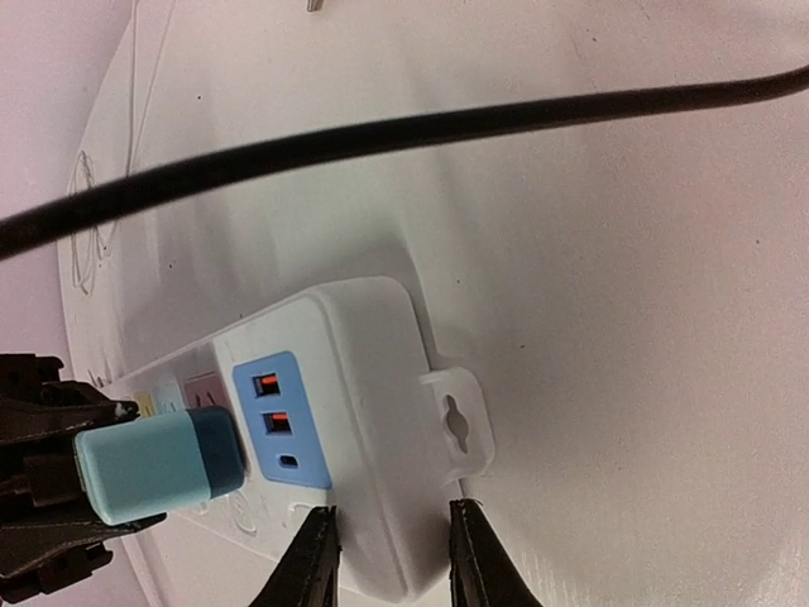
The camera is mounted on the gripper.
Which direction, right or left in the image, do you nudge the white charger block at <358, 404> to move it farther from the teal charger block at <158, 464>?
right
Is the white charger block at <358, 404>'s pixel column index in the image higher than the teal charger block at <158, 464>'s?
yes
